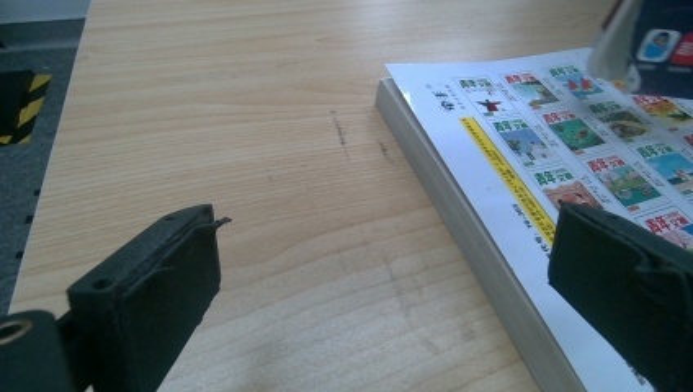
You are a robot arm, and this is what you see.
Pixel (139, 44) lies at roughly 24.6 centimeters from the camera.
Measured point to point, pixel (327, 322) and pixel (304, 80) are 15.6 centimeters apart.
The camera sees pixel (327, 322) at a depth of 13.9 centimeters.
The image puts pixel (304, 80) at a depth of 23.1 centimeters.
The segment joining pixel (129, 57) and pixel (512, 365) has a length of 28.1 centimeters.
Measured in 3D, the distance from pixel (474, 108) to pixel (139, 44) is 22.8 centimeters.
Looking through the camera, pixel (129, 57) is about 23.7 centimeters away.
